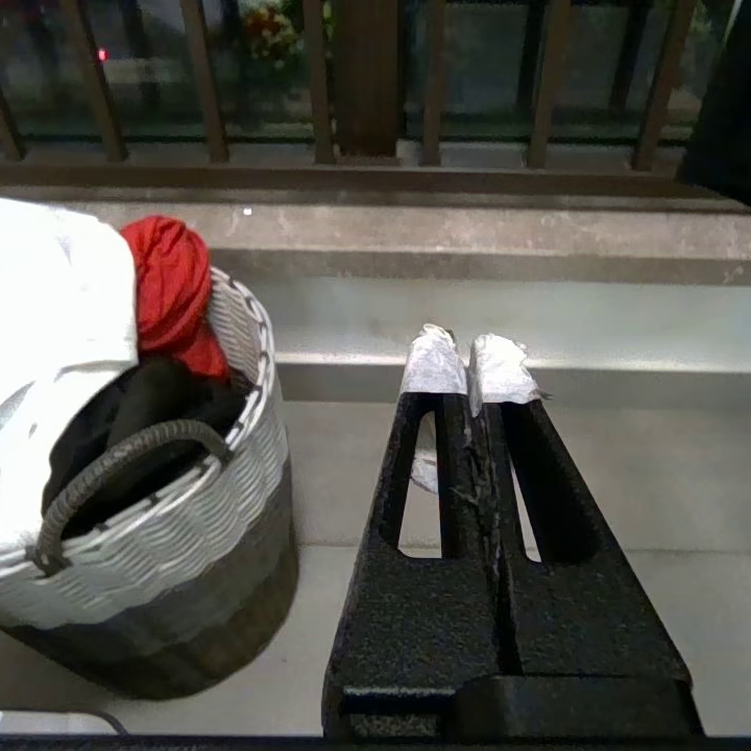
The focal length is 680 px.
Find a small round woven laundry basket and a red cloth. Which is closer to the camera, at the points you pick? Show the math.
Small round woven laundry basket: pixel (194, 541), depth ~ 51.6 cm
Red cloth: pixel (170, 283), depth ~ 61.6 cm
Compare the depths: 51.6 < 61.6
Answer: small round woven laundry basket
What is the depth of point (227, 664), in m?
0.70
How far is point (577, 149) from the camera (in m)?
0.82
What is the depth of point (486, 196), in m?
0.83
